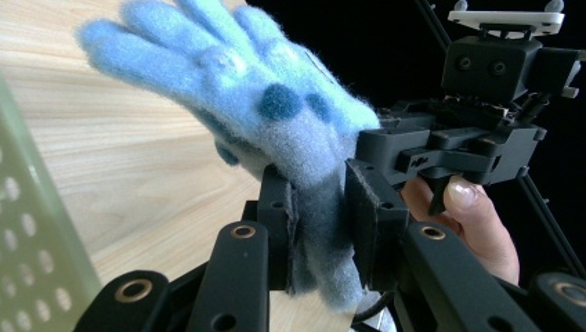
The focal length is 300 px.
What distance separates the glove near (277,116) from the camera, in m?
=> I'd say 0.083 m.
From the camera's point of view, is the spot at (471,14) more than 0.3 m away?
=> no
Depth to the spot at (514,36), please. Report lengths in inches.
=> I'd say 6.7 in.
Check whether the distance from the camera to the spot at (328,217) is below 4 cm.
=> no
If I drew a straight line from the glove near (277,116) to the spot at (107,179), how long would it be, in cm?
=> My estimate is 18.5 cm.
